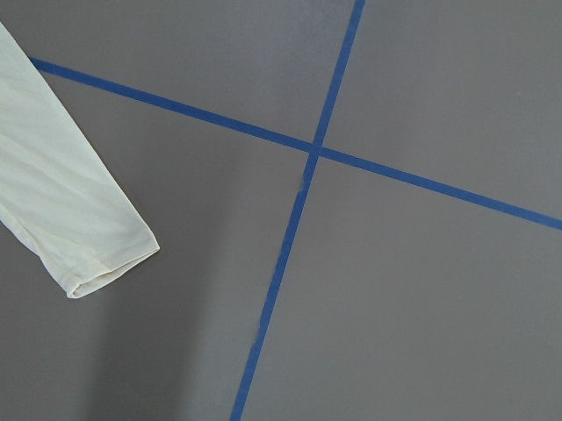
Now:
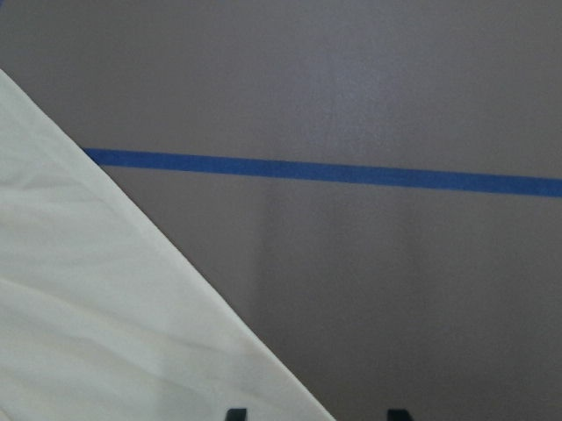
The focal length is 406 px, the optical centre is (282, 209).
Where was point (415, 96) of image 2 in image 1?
[231, 85]
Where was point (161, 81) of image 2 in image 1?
[91, 40]
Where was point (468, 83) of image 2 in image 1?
[260, 83]
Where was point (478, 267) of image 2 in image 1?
[232, 180]
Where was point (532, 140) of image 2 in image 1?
[280, 123]
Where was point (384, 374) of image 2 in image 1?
[178, 217]
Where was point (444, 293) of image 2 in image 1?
[214, 188]
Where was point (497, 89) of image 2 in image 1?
[274, 90]
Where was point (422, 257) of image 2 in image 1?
[209, 170]
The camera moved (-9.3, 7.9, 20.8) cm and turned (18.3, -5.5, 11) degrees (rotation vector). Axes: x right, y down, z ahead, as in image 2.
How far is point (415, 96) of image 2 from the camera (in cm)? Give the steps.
Match in image 1: (231, 85)
Lens distortion: small
Without the rotation = (231, 85) rotated by (-18.3, 5.5, -11) degrees = (262, 226)
Shift in x = 262 − 415 = -153 px
Pixels from centre = 262 − 282 = -20 px
Depth = (focal length × move right − pixels from centre × move ahead) / shift = (406 × (-9.3) − (-20) × 20.8) / (-153) = (-3775.8 − (-416)) / (-153) = -3359.8 / (-153) = 22.0 cm
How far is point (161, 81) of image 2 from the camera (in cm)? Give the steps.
Match in image 1: (91, 40)
Lens distortion: small
Without the rotation = (91, 40) rotated by (-18.3, 5.5, -11) degrees = (133, 213)
Shift in y = 213 − 81 = 132 px
Pixels from centre = 213 − 209 = 4 px
Depth = (focal length × move down − pixels from centre × move ahead) / shift = (406 × 7.9 − 4 × 20.8) / 132 = (3207.4 − 83.2) / 132 = 3124.2 / 132 = 23.7 cm
